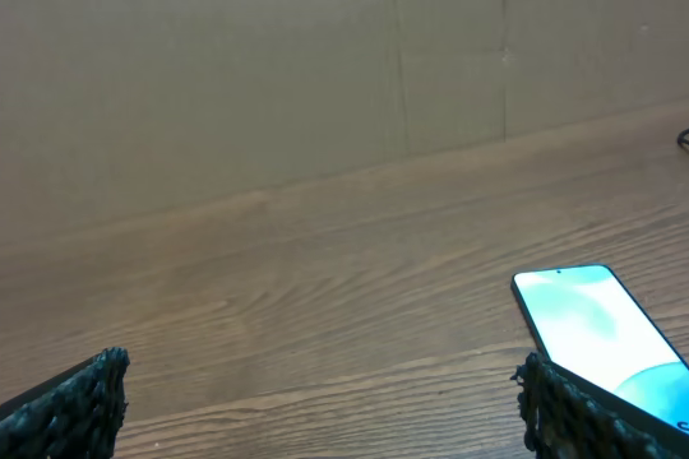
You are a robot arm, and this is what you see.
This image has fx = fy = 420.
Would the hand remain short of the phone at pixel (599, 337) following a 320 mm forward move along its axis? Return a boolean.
False
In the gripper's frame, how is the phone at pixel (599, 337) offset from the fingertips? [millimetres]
right by 182, down by 114, forward by 146
